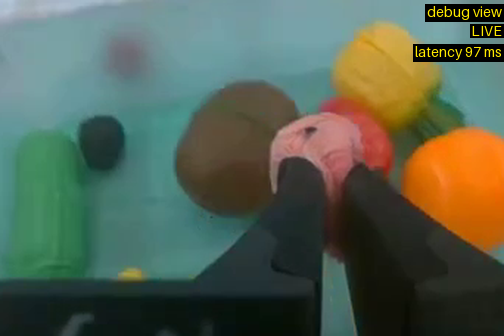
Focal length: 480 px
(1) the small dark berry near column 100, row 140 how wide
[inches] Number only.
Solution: 0.8
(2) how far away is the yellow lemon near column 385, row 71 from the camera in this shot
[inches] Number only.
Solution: 9.0
